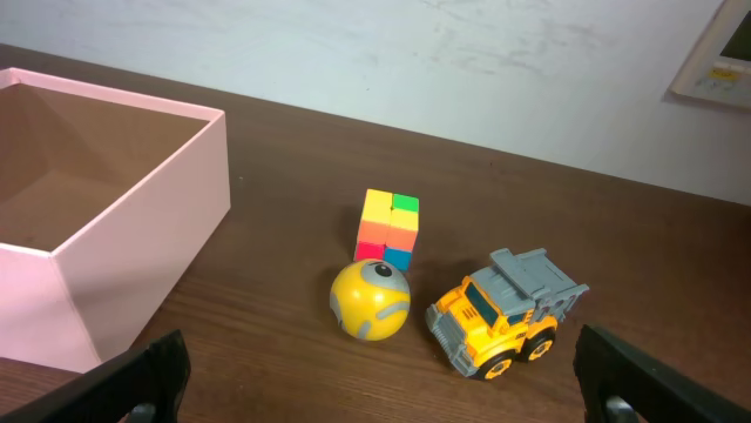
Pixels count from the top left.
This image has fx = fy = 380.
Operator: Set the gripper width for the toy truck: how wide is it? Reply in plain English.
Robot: The toy truck is approximately 0.106 m in width.
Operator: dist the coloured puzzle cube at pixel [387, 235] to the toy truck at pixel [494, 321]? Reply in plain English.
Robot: Taking depth into account, the coloured puzzle cube at pixel [387, 235] and the toy truck at pixel [494, 321] are 0.113 m apart.
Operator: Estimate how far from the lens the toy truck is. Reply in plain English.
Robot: Relative to the camera, the toy truck sits at a depth of 0.250 m.
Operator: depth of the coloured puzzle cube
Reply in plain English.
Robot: From the viewpoint of this photo, the coloured puzzle cube is 0.324 m away.
